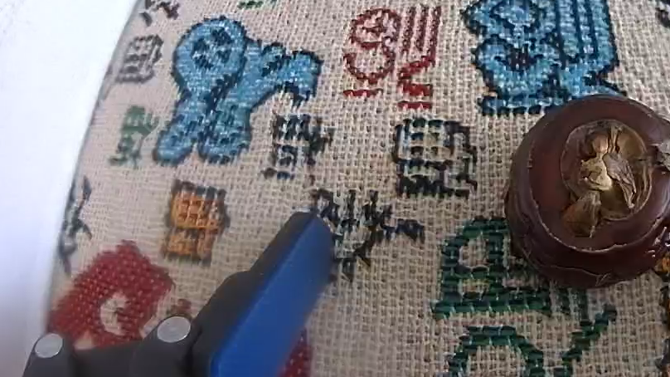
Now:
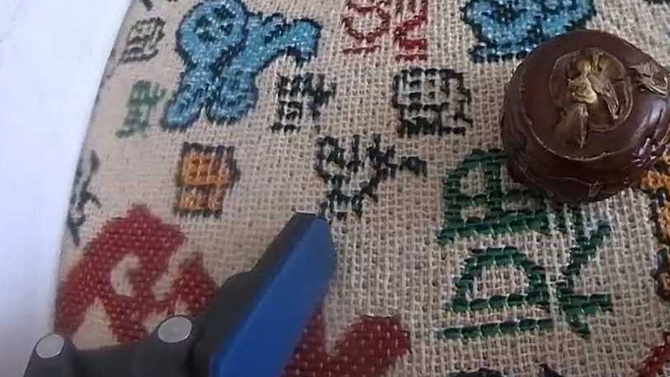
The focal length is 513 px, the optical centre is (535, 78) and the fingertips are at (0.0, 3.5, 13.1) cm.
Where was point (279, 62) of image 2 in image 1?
[275, 99]
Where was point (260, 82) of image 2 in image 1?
[255, 120]
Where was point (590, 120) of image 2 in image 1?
[603, 208]
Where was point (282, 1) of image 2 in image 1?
[282, 28]
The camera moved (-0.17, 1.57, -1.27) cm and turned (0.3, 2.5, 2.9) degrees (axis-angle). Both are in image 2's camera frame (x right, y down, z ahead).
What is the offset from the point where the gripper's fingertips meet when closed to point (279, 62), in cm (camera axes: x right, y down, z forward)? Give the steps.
In image 1: (275, 99)
Lens distortion: too large to triangulate
Depth by eye ≈ 14.5 cm
Right of the camera ≈ -7.9 cm
Down from the camera ≈ -0.5 cm
Offset = (right, down, depth) - fingertips = (-7.9, -0.5, 14.5) - (0.0, 3.5, 13.1) = (-7.9, -4.0, 1.4) cm
Is that point where the fingertips would close? no
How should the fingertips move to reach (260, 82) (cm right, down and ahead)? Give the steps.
In image 1: (255, 120)
Lens distortion: too large to triangulate
Depth by eye ≈ 14.0 cm
Right of the camera ≈ -8.3 cm
Down from the camera ≈ 0.1 cm
Offset = (right, down, depth) - fingertips = (-8.3, 0.1, 14.0) - (0.0, 3.5, 13.1) = (-8.3, -3.4, 0.9) cm
Is that point where the fingertips would close? no
